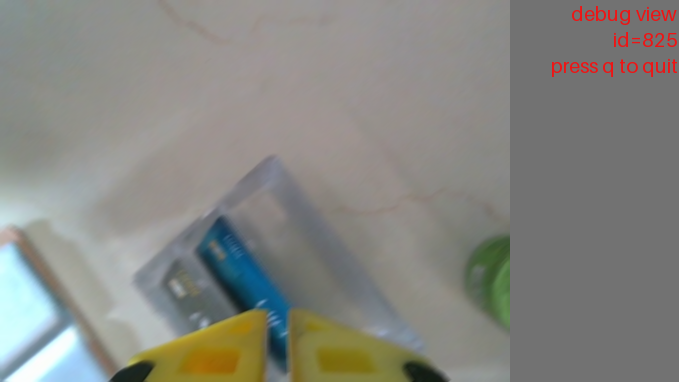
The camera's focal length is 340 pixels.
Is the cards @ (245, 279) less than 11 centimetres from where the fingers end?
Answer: Yes.
